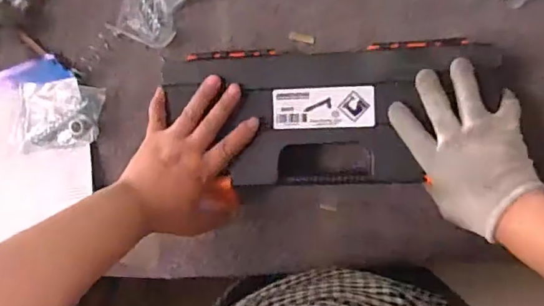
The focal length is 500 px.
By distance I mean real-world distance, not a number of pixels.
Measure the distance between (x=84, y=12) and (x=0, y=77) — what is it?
0.133m

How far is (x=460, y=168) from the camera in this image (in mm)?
451

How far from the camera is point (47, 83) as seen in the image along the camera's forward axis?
1.950ft

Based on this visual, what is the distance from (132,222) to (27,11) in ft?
1.045

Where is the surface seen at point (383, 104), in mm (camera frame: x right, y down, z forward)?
(110, -48, 491)

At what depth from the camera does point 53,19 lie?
1.978ft

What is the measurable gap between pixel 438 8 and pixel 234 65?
0.727 feet

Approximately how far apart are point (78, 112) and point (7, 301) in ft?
0.881

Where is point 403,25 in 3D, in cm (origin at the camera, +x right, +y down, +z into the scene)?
(14.1, -13.6, 53.3)

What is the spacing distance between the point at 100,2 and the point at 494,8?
43.8 centimetres

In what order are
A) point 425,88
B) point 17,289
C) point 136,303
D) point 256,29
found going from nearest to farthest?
point 17,289 → point 425,88 → point 256,29 → point 136,303

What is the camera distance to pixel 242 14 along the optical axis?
566 mm

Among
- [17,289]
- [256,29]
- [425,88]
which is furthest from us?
[256,29]

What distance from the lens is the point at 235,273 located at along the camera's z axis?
56.2 cm

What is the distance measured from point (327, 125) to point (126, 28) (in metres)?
0.265

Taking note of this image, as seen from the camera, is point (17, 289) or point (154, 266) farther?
point (154, 266)

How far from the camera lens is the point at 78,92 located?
23.03 inches

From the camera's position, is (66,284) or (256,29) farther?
(256,29)

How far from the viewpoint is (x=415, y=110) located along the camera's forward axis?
47.9 cm

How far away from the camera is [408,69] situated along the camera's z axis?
485 mm

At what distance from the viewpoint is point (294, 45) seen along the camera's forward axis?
0.550 m

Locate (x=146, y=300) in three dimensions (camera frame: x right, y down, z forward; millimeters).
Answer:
(-196, 230, 782)

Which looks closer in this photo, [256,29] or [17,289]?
[17,289]
